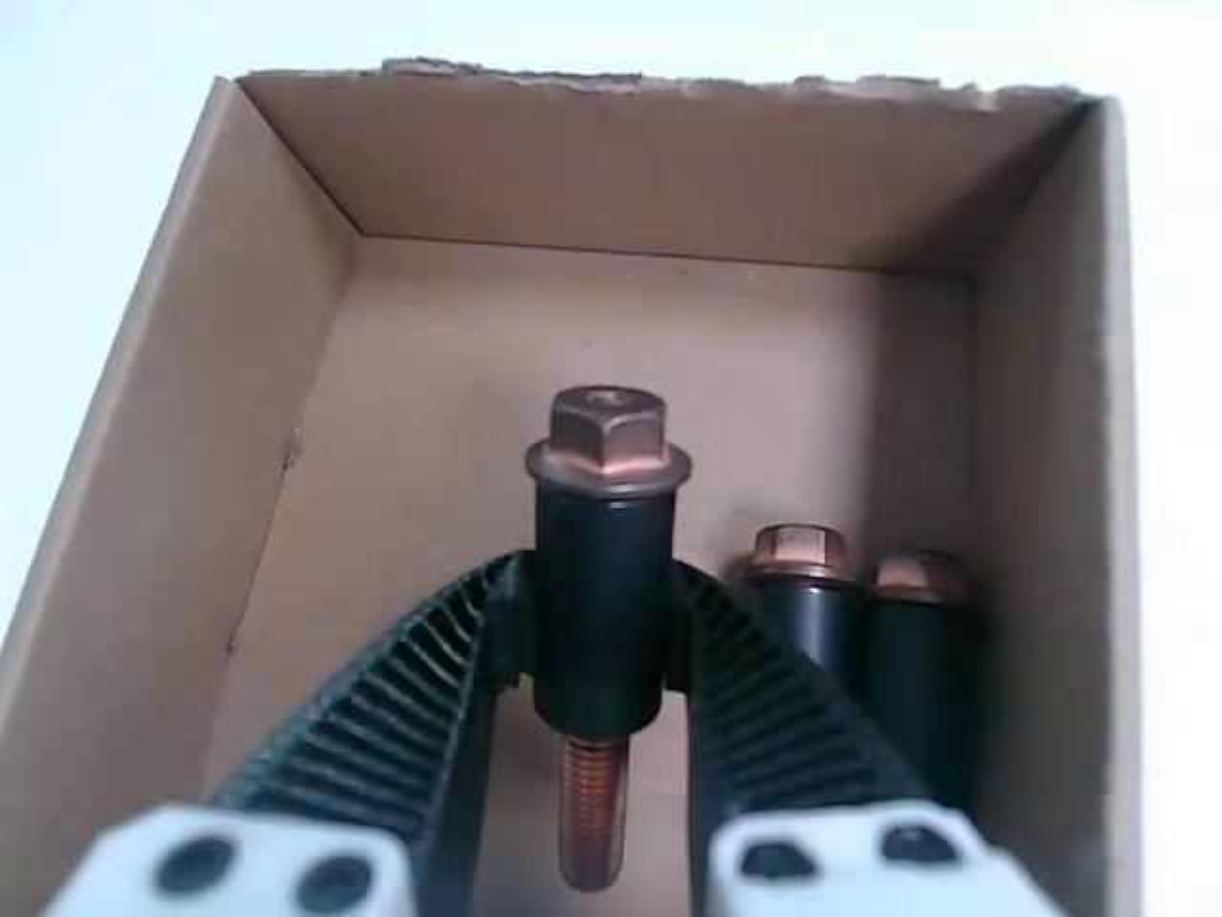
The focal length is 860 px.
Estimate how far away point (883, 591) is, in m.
0.147
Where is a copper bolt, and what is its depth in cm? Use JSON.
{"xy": [606, 442], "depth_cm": 11.2}
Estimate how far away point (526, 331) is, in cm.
19.7
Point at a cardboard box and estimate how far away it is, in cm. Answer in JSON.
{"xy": [631, 163], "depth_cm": 16.7}
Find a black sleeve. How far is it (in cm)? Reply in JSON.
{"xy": [598, 591], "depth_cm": 11.9}
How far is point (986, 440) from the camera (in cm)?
16.4
